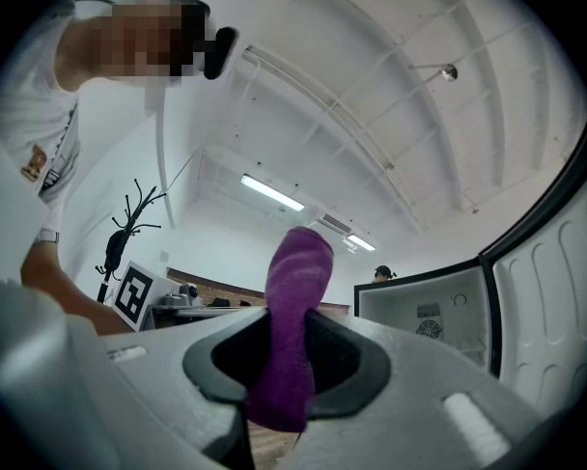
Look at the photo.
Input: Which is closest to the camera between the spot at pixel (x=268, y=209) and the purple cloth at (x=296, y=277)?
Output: purple cloth at (x=296, y=277)
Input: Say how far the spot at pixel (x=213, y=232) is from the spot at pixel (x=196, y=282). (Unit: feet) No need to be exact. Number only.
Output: 4
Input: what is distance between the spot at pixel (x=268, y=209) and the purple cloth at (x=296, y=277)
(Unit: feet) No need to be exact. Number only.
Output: 12
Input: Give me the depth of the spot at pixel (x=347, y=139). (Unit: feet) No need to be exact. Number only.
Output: 7
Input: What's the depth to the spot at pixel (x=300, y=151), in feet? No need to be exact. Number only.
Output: 8
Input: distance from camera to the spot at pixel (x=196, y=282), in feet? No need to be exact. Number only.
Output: 9
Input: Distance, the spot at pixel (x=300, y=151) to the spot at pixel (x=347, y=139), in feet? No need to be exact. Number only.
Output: 3
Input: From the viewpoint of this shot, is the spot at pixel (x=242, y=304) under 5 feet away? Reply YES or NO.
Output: NO.
